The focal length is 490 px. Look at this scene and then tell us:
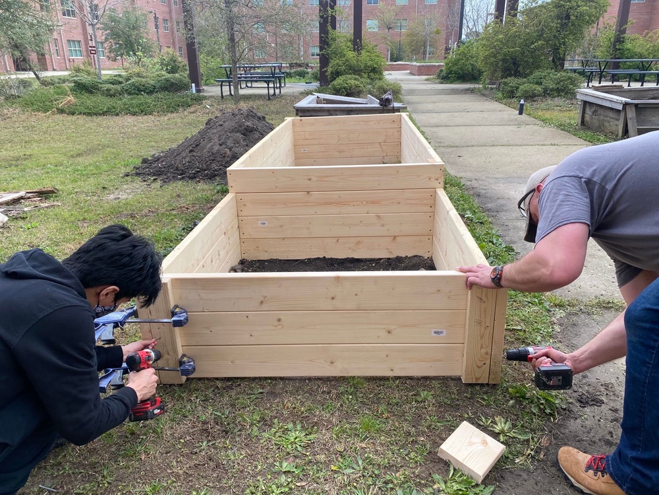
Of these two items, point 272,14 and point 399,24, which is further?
point 399,24

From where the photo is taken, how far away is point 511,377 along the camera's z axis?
9.20ft

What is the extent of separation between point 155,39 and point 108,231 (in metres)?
55.7

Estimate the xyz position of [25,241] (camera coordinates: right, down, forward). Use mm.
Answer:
(-3169, -58, 5086)

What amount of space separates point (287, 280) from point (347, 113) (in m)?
8.01

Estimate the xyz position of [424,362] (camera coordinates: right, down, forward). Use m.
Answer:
(0.54, 0.65, 2.77)

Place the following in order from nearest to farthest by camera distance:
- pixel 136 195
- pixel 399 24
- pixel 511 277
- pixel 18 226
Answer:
pixel 511 277 → pixel 18 226 → pixel 136 195 → pixel 399 24

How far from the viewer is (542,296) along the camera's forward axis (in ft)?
12.2

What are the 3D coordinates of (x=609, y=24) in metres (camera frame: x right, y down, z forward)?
(15.68, -12.44, 27.30)

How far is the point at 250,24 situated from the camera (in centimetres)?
1645

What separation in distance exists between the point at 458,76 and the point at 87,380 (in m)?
27.2

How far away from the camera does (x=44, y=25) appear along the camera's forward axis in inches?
779

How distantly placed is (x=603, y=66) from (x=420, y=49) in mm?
34107

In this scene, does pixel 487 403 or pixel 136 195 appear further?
pixel 136 195

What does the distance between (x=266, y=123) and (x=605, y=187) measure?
29.3 ft

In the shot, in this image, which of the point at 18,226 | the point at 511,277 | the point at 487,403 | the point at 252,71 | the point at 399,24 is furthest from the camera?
the point at 399,24

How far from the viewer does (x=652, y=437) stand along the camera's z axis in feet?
5.36

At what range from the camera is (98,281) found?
175 centimetres

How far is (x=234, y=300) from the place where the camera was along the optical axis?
8.71ft

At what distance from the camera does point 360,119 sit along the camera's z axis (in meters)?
7.58

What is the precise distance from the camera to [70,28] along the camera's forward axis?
43.5m

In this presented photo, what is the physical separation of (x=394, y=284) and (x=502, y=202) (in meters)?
4.08

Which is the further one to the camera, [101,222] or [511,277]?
[101,222]
